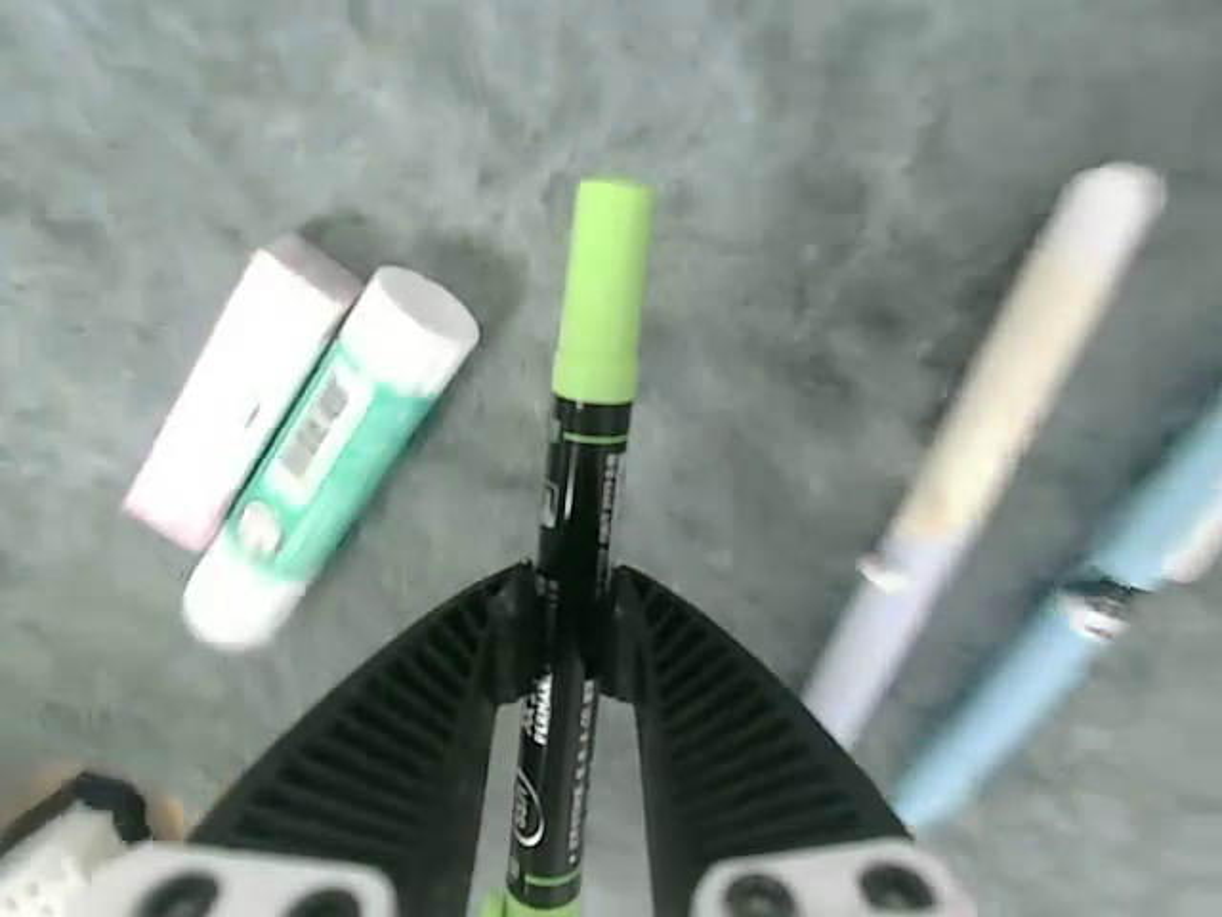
(1) After a left-right mirror of this image, would the pink eraser sit in the left or right half?
Solution: right
(2) After spinning the image a half circle, would the pink eraser lie right or left of centre?
Solution: right
